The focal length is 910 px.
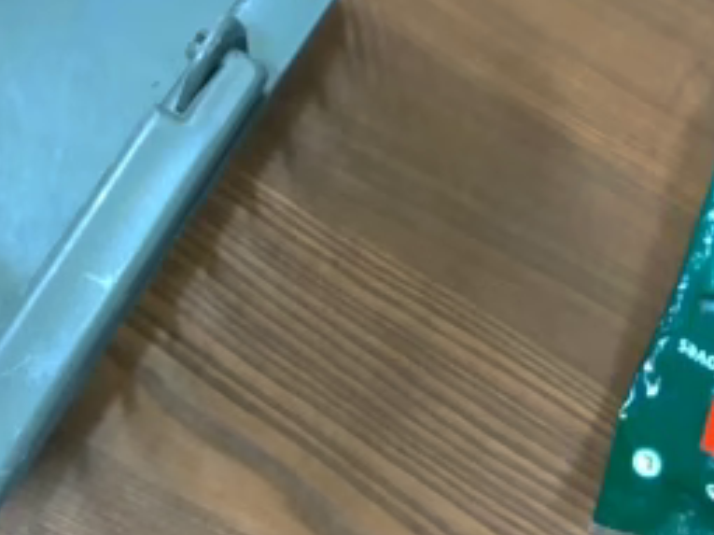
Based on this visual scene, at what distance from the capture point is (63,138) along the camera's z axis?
0.435m

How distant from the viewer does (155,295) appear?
0.441 metres

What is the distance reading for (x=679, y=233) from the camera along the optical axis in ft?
1.672

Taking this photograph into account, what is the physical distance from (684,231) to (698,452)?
125 millimetres

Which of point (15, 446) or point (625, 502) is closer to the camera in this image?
point (15, 446)

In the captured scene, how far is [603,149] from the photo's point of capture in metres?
0.515

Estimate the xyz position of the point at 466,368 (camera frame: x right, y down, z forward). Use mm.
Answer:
(56, 50, 462)

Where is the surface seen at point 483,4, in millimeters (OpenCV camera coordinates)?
(75, -156, 526)

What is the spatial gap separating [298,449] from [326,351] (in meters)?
0.048

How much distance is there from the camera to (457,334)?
466 millimetres

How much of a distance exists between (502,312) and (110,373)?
0.197 metres

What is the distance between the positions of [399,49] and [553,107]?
95mm

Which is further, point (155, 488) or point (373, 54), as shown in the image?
point (373, 54)

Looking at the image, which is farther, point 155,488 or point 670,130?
point 670,130

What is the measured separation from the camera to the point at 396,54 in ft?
1.654

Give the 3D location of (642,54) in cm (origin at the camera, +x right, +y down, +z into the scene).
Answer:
(17.4, -13.0, 53.9)

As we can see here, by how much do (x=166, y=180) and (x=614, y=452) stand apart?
351 millimetres

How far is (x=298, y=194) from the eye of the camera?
18.47 inches

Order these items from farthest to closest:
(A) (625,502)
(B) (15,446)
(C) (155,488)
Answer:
1. (A) (625,502)
2. (C) (155,488)
3. (B) (15,446)

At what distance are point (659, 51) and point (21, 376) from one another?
48.4 cm

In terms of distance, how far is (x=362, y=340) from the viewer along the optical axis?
1.492 feet

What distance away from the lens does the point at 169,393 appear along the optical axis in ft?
1.410

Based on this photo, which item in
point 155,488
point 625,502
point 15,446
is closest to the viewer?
point 15,446
